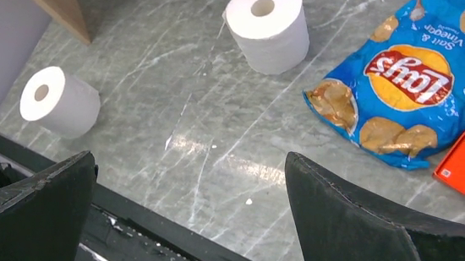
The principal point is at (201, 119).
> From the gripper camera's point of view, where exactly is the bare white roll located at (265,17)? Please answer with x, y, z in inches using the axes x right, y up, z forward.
(3.6, 5.8, 18.8)
